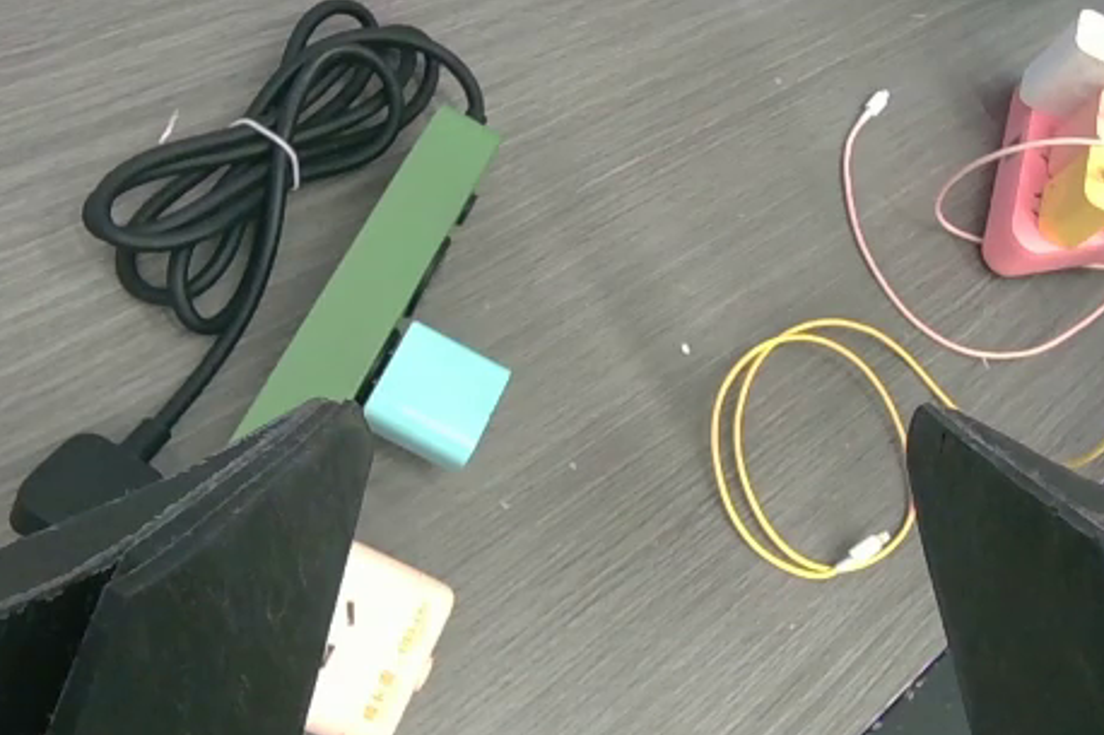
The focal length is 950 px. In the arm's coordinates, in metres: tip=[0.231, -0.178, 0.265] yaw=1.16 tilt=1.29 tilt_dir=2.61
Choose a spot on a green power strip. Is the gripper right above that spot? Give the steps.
Green power strip: pixel (345, 336)
Where the gripper would land: (409, 561)
Gap right in the picture ≈ -0.029 m
Gap up in the picture ≈ 0.077 m
Picture right, in the arm's axes = (cos(yaw), sin(yaw)) = (cos(1.16), sin(1.16)) = (0.399, 0.917)
Picture up, in the arm's axes = (-sin(yaw), cos(yaw)) = (-0.917, 0.399)
Move = gap right · picture right + gap up · picture up = -0.029 · (0.399, 0.917) + 0.077 · (-0.917, 0.399) = (-0.082, 0.004) m
Target = tip + move = (0.231, -0.178) + (-0.082, 0.004) = (0.149, -0.174) m
Distance to move = √((-0.082)² + 0.004²) = 0.082 m
Lined up (within 0.02 m)? 0.082 ≥ 0.02, so no
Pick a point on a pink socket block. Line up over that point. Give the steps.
Pink socket block: pixel (1016, 249)
Where the gripper would land: (409, 561)
Gap right in the picture ≈ 0.322 m
Gap up in the picture ≈ 0.186 m
Picture right, in the arm's axes = (cos(yaw), sin(yaw)) = (cos(1.16), sin(1.16)) = (0.399, 0.917)
Picture up, in the arm's axes = (-sin(yaw), cos(yaw)) = (-0.917, 0.399)
Move = gap right · picture right + gap up · picture up = 0.322 · (0.399, 0.917) + 0.186 · (-0.917, 0.399) = (-0.042, 0.369) m
Target = tip + move = (0.231, -0.178) + (-0.042, 0.369) = (0.189, 0.191) m
Distance to move = √((-0.042)² + 0.369²) = 0.371 m
Lined up already (within 0.02 m)? 0.371 ≥ 0.02, so no
